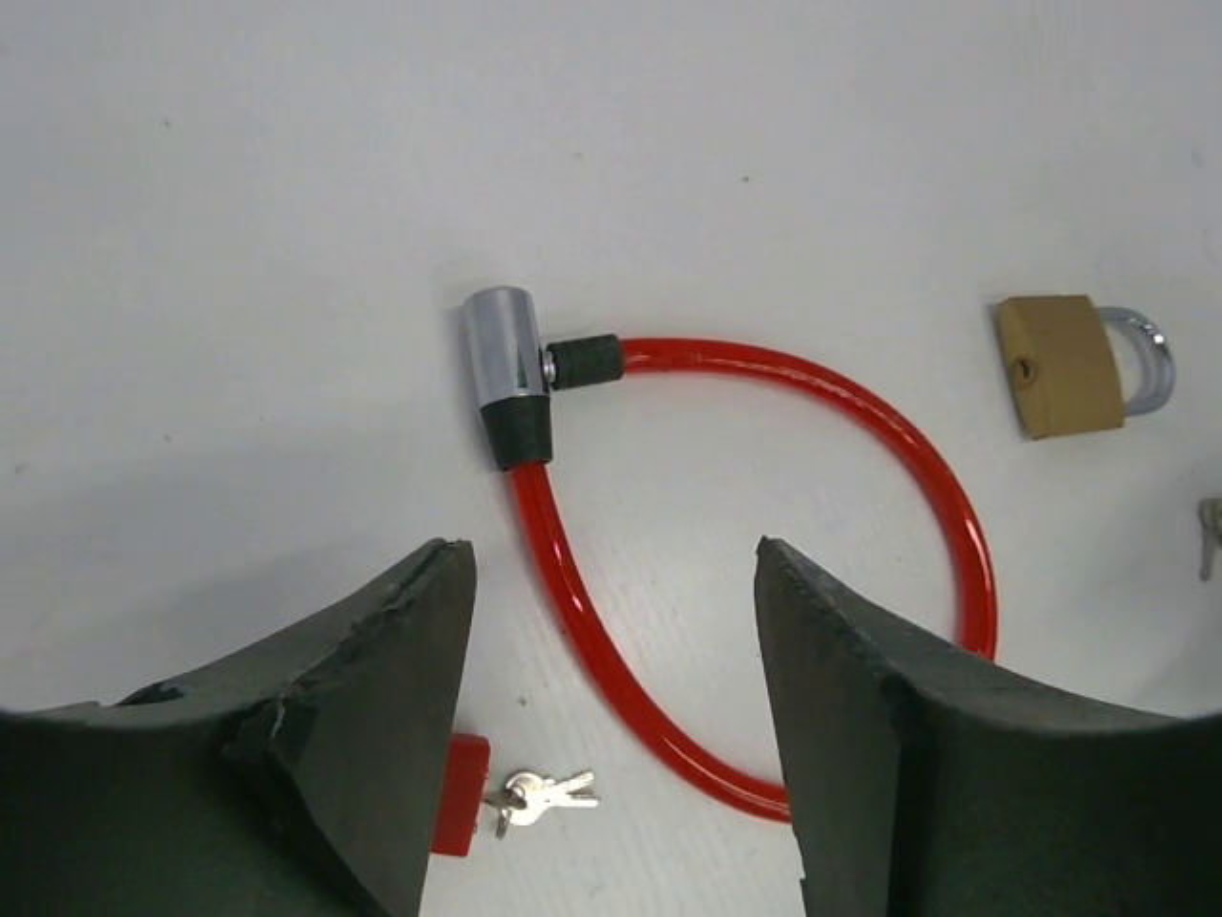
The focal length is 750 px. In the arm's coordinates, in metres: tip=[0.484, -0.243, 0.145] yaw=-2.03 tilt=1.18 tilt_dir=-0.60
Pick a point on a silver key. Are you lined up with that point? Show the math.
Silver key: pixel (545, 793)
Where the gripper would land, going straight down: (505, 608)
Gap right in the image ≈ 0.017 m
Gap up in the image ≈ -0.060 m
Image right, in the arm's axes = (cos(yaw), sin(yaw)) = (cos(-2.03), sin(-2.03)) = (-0.443, -0.896)
Image up, in the arm's axes = (-sin(yaw), cos(yaw)) = (0.896, -0.443)
Move = gap right * image right + gap up * image up = 0.017 * (-0.443, -0.896) + (-0.060) * (0.896, -0.443) = (-0.061, 0.011) m
Goal = tip + move = (0.484, -0.243) + (-0.061, 0.011) = (0.423, -0.232) m
Distance to move = sqrt((-0.061)^2 + 0.011^2) = 0.062 m
Lined up (within 0.02 m)? 0.062 >= 0.02, so no
